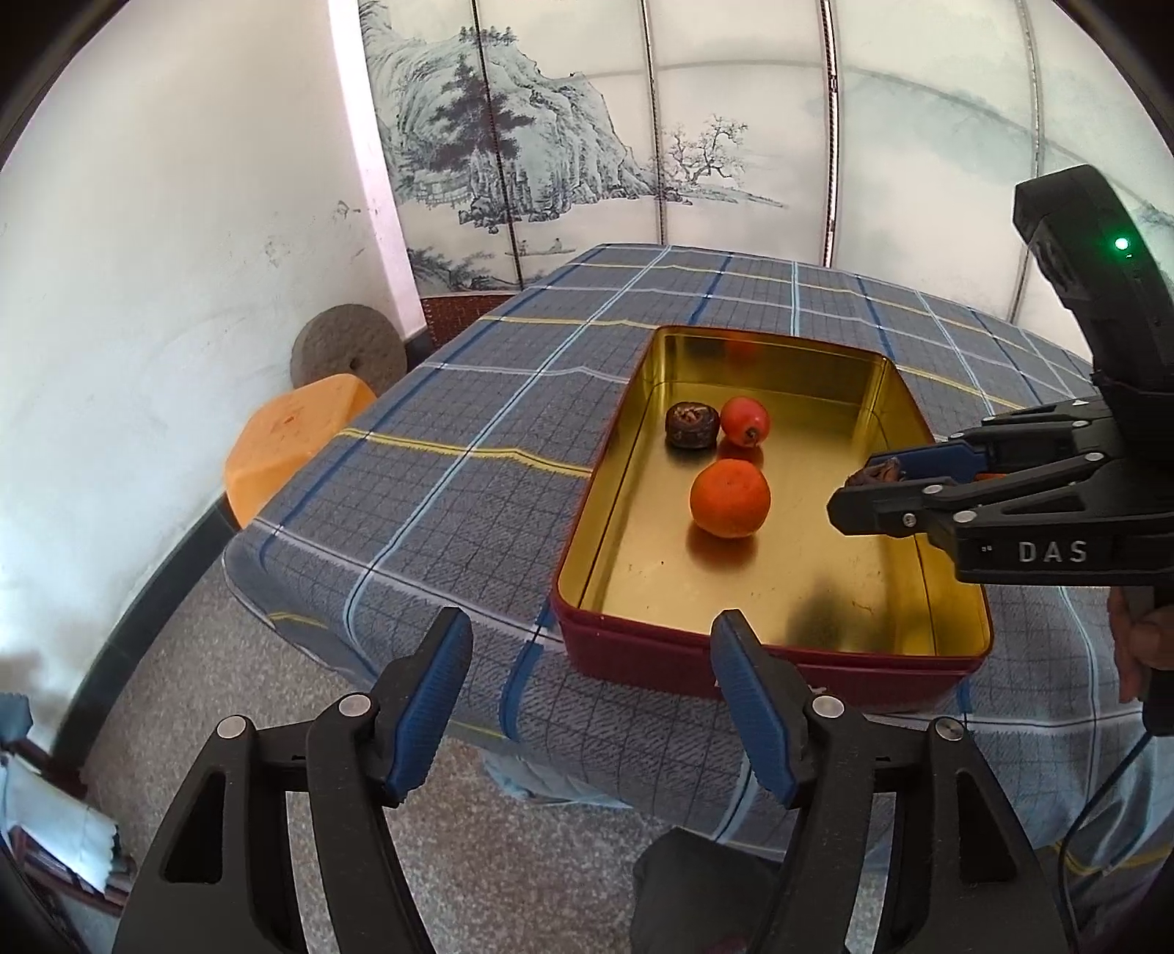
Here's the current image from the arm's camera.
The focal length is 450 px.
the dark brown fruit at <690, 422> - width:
34 millimetres
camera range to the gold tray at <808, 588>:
198 millimetres
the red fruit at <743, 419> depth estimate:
258 millimetres
